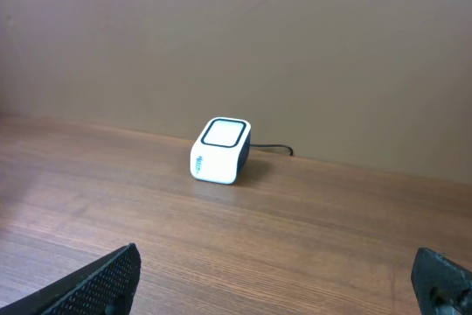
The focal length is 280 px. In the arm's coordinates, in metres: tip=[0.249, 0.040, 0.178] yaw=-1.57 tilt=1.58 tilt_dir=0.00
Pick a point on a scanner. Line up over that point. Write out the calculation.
Scanner: pixel (221, 150)
Spot straight below the gripper: below the image
Offset right in the image ≈ -0.090 m
Offset up in the image ≈ 0.388 m
Image right, in the arm's axes = (cos(yaw), sin(yaw)) = (cos(-1.57), sin(-1.57)) = (0.001, -1.000)
Image up, in the arm's axes = (-sin(yaw), cos(yaw)) = (1.000, 0.001)
Move = offset right · image right + offset up · image up = -0.090 · (0.001, -1.000) + 0.388 · (1.000, 0.001) = (0.388, 0.090) m
New position = tip + move = (0.249, 0.040) + (0.388, 0.090) = (0.637, 0.130) m
Length of the move = √(0.388² + 0.090²) = 0.398 m
Lined up to begin with (within 0.02 m)? 0.398 ≥ 0.02, so no
